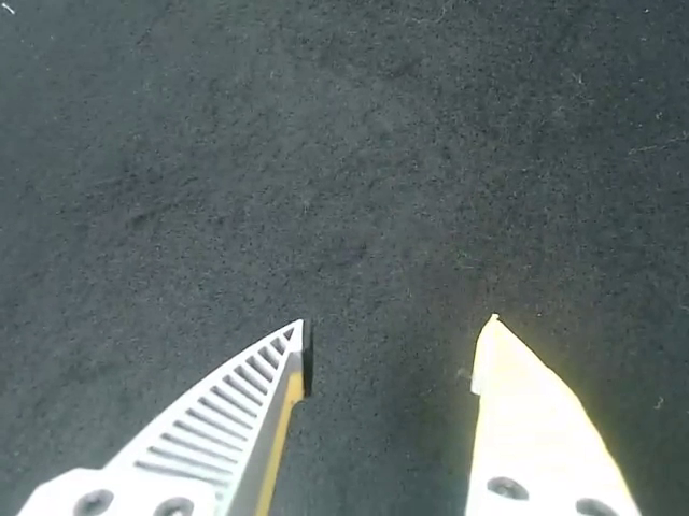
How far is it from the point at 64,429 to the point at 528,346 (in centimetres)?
16.8

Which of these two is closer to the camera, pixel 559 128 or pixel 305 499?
pixel 305 499

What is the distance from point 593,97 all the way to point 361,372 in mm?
149

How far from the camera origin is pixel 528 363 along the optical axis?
107 mm

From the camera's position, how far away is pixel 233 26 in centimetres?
22.9

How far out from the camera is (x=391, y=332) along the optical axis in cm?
17.9

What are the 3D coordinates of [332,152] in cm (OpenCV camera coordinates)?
(0.0, -4.2, 20.4)

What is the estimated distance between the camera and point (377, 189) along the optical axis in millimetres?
198

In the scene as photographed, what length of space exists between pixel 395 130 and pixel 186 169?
3.52 inches

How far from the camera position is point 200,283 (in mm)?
190

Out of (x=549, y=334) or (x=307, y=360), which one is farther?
(x=549, y=334)

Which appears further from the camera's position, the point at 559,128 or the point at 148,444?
the point at 559,128

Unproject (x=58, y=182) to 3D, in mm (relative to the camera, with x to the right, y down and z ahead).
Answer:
(-116, -30, 209)

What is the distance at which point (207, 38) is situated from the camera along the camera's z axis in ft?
0.75

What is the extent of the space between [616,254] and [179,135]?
0.18m

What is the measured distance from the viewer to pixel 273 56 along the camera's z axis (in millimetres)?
222

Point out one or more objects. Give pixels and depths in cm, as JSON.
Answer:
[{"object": "table", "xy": [323, 161], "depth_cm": 20.3}]

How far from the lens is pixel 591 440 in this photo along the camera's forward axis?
0.276 ft
